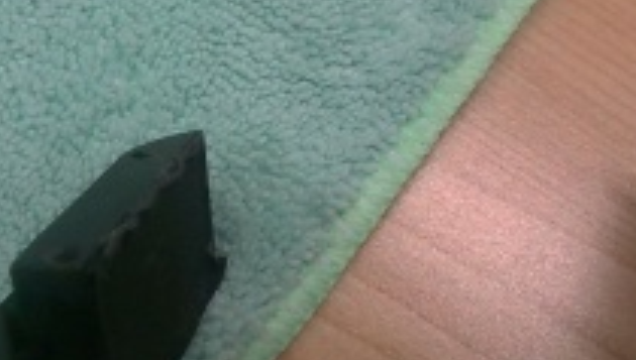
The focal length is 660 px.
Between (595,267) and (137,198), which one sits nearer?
(137,198)

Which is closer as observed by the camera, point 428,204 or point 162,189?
point 162,189

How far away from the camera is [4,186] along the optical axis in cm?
9.9

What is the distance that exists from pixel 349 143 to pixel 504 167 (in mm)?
28

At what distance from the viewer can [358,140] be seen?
0.096 meters

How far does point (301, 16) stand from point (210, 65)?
16mm

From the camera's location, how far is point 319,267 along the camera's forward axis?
94 mm

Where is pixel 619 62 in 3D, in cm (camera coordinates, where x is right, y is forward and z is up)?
(5.3, 11.0, 2.1)

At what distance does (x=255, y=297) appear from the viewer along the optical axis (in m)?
0.092

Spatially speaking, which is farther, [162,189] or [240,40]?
[240,40]

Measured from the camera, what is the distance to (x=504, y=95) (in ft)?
0.361

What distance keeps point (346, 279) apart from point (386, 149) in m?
0.021

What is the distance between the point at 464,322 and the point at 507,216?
1.8 cm

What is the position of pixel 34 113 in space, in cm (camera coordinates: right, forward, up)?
(-4.1, 10.1, 1.0)

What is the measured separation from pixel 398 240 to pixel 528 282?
0.022 m

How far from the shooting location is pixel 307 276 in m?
0.093

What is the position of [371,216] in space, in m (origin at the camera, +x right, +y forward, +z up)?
(0.008, 0.096, -0.005)

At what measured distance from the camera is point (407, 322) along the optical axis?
4.03 inches

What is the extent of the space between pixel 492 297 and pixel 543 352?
0.011 metres

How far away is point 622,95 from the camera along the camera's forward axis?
0.109 metres

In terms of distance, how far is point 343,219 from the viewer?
0.094 meters
